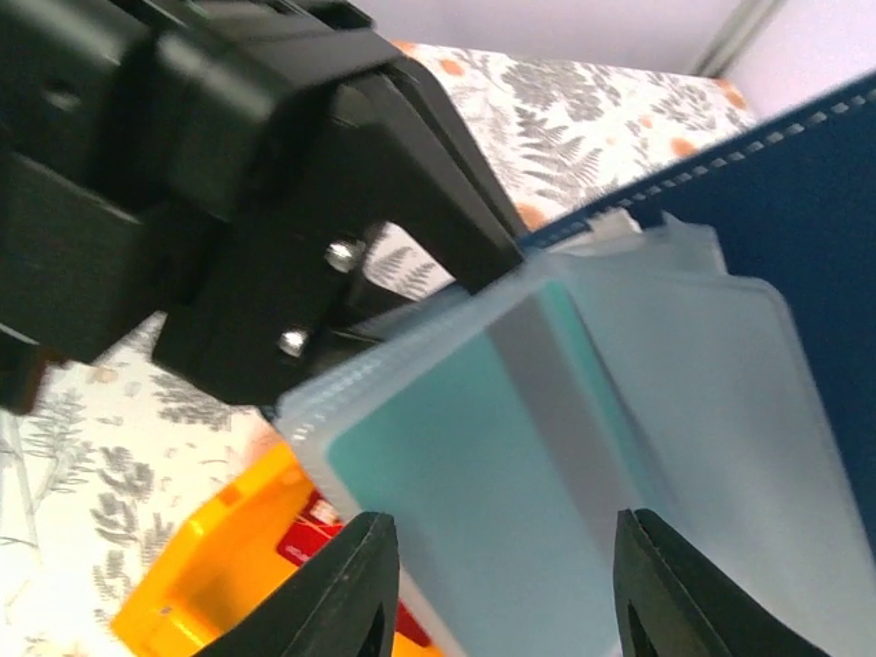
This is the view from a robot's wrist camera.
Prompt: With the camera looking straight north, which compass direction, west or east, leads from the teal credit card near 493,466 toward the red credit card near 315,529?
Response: west

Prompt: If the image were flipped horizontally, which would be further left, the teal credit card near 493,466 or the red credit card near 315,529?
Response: the teal credit card

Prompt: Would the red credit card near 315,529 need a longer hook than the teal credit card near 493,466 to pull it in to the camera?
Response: yes

